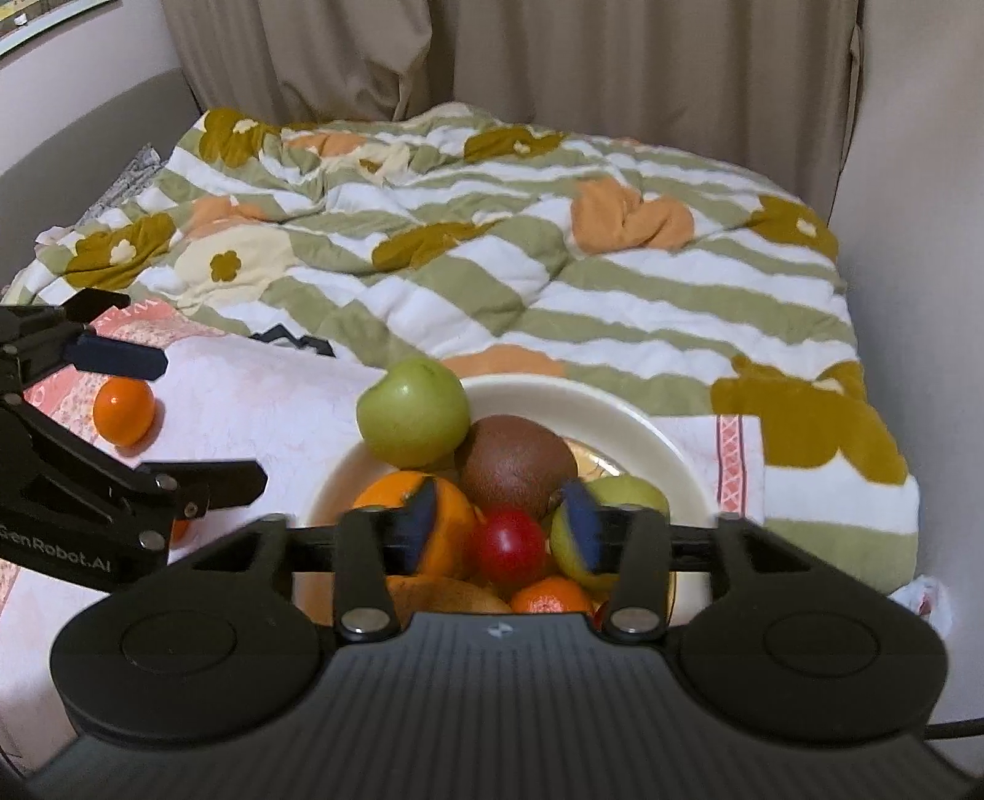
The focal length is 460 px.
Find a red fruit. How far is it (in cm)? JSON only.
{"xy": [507, 545], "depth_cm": 17.8}
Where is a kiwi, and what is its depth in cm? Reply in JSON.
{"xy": [514, 462], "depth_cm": 20.5}
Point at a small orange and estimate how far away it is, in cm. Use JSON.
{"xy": [551, 596], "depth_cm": 16.7}
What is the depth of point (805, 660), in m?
0.041
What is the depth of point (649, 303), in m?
0.616
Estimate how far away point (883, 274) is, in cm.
63.9
